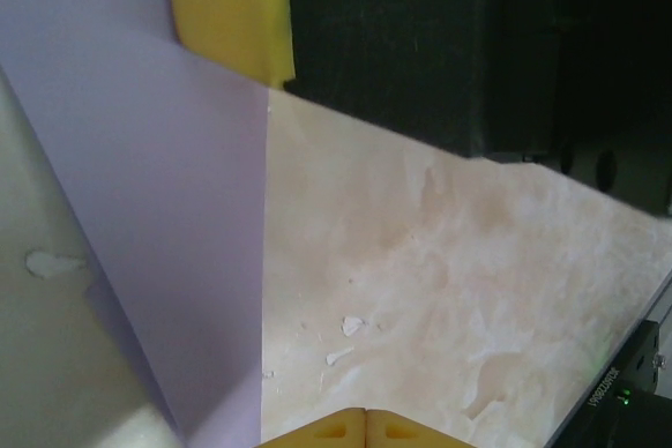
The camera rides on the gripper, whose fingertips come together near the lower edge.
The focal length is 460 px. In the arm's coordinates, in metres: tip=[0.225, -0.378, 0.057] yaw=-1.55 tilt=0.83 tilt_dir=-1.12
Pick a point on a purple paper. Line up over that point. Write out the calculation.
Purple paper: pixel (152, 133)
Spot straight below the gripper: (257, 377)
Offset right in the image: about -0.024 m
Offset up in the image: about 0.062 m
Image right, in the arm's axes = (cos(yaw), sin(yaw)) = (cos(-1.55), sin(-1.55)) = (0.021, -1.000)
Image up, in the arm's axes = (-sin(yaw), cos(yaw)) = (1.000, 0.021)
Move = offset right * image right + offset up * image up = -0.024 * (0.021, -1.000) + 0.062 * (1.000, 0.021) = (0.061, 0.025) m
Target = tip + move = (0.225, -0.378) + (0.061, 0.025) = (0.286, -0.353) m
Length of the move = sqrt(0.061^2 + 0.025^2) = 0.066 m
Lined up already (within 0.02 m)? 0.066 >= 0.02, so no
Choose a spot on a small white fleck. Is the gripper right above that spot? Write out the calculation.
Small white fleck: pixel (335, 356)
Spot straight below the gripper: (257, 377)
Offset right in the image: about 0.028 m
Offset up in the image: about -0.001 m
Image right, in the arm's axes = (cos(yaw), sin(yaw)) = (cos(-1.55), sin(-1.55)) = (0.021, -1.000)
Image up, in the arm's axes = (-sin(yaw), cos(yaw)) = (1.000, 0.021)
Move = offset right * image right + offset up * image up = 0.028 * (0.021, -1.000) + (-0.001) * (1.000, 0.021) = (0.000, -0.028) m
Target = tip + move = (0.225, -0.378) + (0.000, -0.028) = (0.225, -0.406) m
Length of the move = sqrt(0.000^2 + (-0.028)^2) = 0.028 m
Lined up (within 0.02 m)? 0.028 >= 0.02, so no
